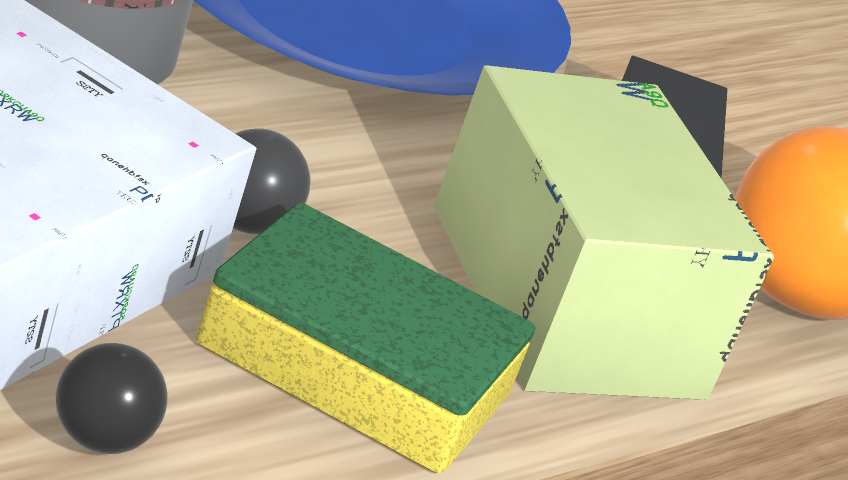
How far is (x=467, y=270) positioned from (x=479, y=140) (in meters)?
0.051

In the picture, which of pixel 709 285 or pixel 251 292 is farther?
pixel 709 285

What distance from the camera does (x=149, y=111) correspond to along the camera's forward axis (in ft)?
2.473

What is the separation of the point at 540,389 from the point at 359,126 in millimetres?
175

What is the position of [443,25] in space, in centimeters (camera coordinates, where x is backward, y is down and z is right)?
(-99.8, -10.0, 0.9)

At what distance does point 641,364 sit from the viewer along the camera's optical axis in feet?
2.587

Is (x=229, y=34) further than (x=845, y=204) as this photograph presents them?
Yes

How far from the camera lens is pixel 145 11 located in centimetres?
85.1

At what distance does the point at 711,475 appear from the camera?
2.423 metres

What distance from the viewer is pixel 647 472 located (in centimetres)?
239.1

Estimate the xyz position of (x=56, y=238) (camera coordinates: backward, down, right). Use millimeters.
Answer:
(-674, 0, -116)

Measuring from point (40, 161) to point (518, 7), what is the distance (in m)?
0.361

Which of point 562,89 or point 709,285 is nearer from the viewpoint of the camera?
point 709,285

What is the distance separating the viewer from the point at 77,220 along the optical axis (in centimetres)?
68.5

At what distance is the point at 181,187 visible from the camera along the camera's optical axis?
2.376 feet

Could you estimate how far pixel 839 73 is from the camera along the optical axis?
3.615ft

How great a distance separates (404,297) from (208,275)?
7.8 cm
